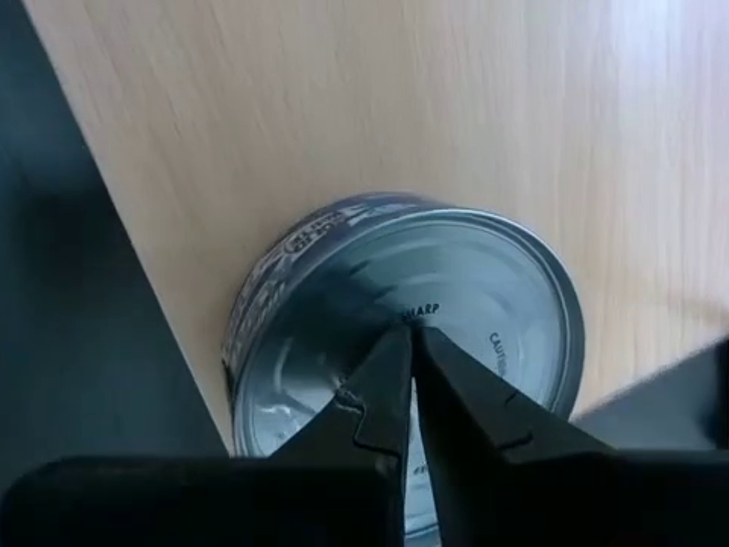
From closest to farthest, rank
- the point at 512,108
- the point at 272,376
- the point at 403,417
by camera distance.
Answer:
1. the point at 403,417
2. the point at 272,376
3. the point at 512,108

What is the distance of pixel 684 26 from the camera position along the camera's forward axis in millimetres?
136

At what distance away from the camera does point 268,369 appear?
0.103m

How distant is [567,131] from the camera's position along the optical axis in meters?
0.133

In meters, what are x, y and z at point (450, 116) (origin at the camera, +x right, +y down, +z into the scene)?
(0.021, -0.038, 0.120)

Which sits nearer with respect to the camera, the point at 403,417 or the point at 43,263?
the point at 403,417

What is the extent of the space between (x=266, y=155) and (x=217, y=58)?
0.021 m

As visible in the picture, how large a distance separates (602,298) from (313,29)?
4.55 inches

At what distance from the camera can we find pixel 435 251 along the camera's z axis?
0.107 metres

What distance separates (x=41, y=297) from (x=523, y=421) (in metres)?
0.140

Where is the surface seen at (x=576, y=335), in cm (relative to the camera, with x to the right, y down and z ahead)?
(5.5, 1.6, 12.7)

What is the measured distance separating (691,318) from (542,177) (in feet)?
0.290

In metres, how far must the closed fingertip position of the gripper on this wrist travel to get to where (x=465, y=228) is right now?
0.029

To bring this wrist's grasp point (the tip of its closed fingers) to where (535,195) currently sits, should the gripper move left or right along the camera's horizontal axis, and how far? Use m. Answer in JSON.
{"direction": "right", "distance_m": 0.034}

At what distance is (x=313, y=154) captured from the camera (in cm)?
11.2

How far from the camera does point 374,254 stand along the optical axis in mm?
103

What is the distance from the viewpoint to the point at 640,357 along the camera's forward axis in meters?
0.169

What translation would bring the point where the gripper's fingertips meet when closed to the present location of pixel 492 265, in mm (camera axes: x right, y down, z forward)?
(17, -20, 4)

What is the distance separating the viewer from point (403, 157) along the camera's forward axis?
119mm

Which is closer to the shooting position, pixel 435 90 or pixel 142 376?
pixel 435 90

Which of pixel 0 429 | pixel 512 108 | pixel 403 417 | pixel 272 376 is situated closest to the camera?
pixel 403 417

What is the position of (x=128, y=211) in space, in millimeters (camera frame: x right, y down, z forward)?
(-48, -13, 102)

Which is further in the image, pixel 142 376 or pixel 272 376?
pixel 142 376

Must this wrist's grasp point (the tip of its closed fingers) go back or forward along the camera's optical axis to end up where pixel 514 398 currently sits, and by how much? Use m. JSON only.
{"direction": "back", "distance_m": 0.037}

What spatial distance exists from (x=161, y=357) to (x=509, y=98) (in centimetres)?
13.1

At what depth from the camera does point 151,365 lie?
162mm

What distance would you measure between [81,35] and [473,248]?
8.8cm
